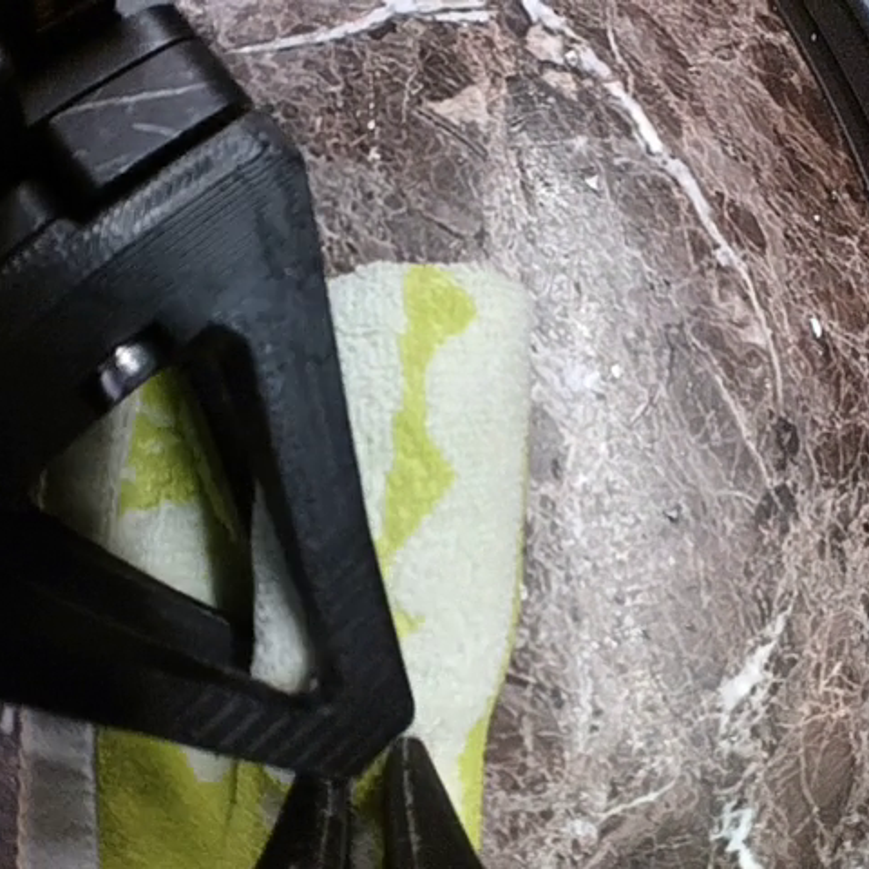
Question: The towel seen at [429, 335]: lateral and vertical shift needed to align the TCP?
[A] right 8 millimetres, then up 66 millimetres
[B] right 8 millimetres, then down 66 millimetres
Answer: [A] right 8 millimetres, then up 66 millimetres

Question: Along the gripper's pointing direction, would the towel seen at [429, 335] lie beyond a 30 millimetres advance?
[A] No
[B] Yes
Answer: [A] No

